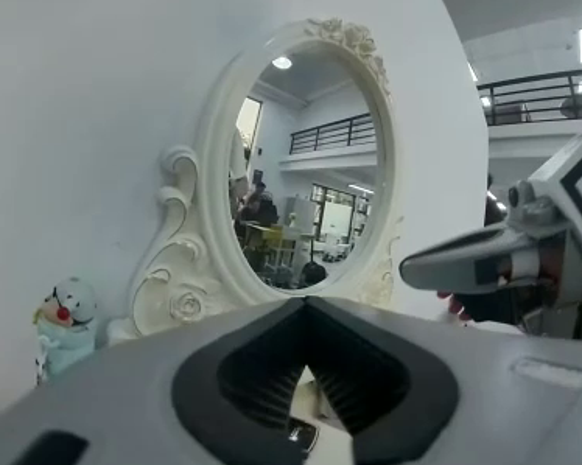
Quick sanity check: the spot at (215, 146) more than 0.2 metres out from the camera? Yes.
